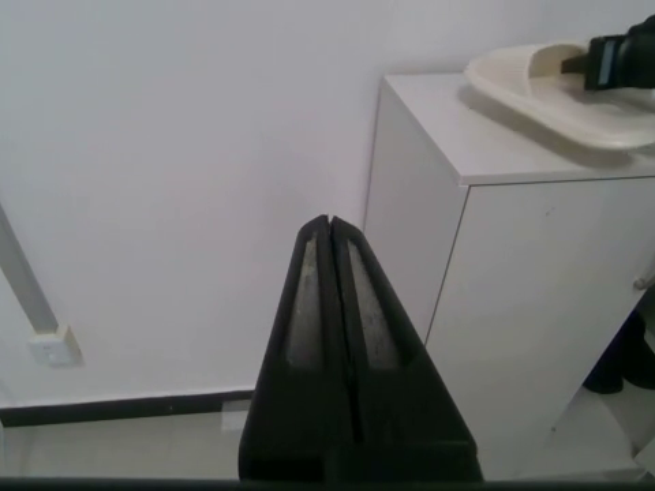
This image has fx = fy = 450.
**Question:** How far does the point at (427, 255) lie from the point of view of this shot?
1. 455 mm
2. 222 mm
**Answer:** 1. 455 mm

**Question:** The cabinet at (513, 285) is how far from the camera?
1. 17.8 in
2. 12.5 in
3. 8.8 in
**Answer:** 1. 17.8 in

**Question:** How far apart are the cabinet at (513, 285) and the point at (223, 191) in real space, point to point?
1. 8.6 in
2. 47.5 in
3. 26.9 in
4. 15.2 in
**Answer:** 4. 15.2 in

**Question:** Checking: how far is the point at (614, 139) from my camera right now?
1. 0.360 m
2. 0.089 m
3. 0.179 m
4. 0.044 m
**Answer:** 1. 0.360 m

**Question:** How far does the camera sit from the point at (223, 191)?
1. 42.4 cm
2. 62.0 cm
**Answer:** 2. 62.0 cm

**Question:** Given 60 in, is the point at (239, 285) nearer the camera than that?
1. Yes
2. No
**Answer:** 1. Yes

